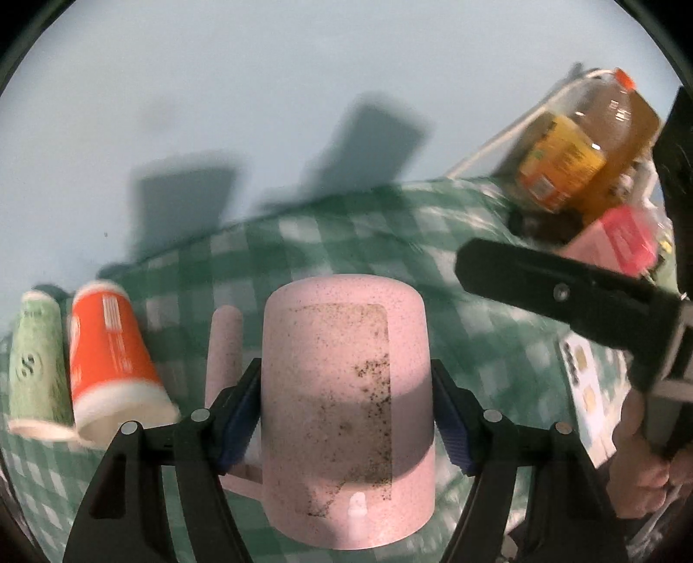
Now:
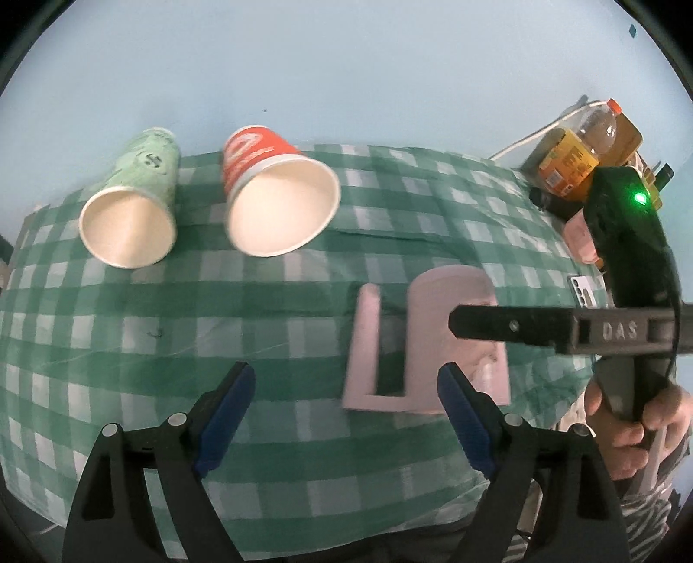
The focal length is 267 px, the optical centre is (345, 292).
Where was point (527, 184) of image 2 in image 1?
[504, 200]
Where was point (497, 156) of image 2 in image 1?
[455, 170]
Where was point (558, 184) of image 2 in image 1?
[548, 195]
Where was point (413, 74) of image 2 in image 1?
[264, 107]
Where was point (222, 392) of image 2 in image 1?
on the gripper
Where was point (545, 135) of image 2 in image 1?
[527, 126]
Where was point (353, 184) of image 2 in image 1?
hidden
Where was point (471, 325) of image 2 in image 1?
moved
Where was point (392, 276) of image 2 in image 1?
hidden
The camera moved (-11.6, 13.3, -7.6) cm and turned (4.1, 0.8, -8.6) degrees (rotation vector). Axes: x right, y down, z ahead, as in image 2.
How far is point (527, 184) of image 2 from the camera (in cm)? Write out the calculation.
Same point in image 1: (504, 200)
Lens distortion: too large to triangulate
Estimated depth ≈ 38.2 cm
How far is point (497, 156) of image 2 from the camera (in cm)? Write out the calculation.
Same point in image 1: (455, 170)
Lens distortion: too large to triangulate
Estimated depth ≈ 36.9 cm
